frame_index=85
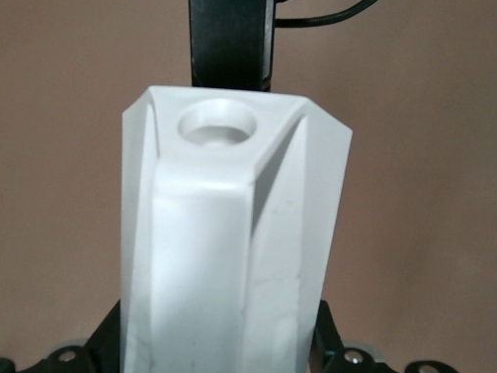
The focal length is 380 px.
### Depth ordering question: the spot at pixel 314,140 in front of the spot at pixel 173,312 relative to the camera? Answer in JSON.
{"answer": false}

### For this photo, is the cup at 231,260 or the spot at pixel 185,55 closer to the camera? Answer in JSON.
{"answer": "cup at 231,260"}

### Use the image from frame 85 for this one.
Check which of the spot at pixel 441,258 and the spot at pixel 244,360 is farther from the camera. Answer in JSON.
{"answer": "spot at pixel 441,258"}

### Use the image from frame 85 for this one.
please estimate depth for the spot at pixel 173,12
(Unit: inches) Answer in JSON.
{"answer_in": 23.1}

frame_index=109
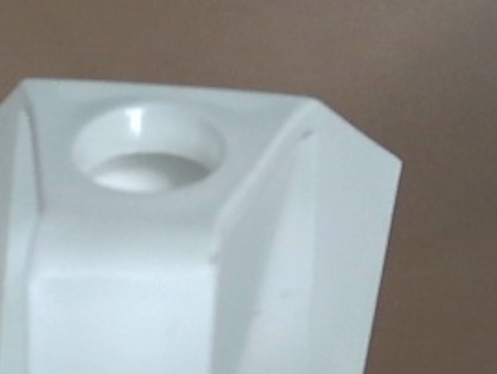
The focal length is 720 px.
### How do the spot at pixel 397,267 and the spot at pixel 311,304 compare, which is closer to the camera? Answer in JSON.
{"answer": "spot at pixel 311,304"}

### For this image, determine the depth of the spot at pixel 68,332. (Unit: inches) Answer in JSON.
{"answer_in": 3.9}

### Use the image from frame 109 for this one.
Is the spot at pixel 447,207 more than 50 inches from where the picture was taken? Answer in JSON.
{"answer": false}

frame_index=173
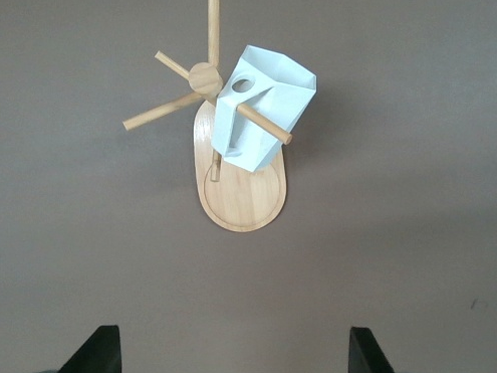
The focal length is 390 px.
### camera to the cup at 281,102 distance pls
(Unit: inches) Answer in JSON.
{"answer_in": 13.7}

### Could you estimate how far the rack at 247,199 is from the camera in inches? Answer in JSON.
{"answer_in": 23.8}

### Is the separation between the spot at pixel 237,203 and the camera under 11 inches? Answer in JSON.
{"answer": false}

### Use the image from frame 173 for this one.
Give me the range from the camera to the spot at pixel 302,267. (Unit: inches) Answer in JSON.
{"answer_in": 24.5}

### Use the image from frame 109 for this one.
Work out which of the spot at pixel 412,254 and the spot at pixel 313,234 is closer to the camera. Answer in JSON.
{"answer": "spot at pixel 313,234"}

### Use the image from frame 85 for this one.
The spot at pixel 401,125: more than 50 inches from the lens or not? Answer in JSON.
{"answer": false}

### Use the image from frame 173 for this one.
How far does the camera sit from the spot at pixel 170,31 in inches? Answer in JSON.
{"answer_in": 23.6}

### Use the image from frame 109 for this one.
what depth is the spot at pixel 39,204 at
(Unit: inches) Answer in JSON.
{"answer_in": 4.1}

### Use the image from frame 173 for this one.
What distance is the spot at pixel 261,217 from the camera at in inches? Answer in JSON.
{"answer_in": 23.8}

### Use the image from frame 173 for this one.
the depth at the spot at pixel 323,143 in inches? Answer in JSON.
{"answer_in": 23.7}

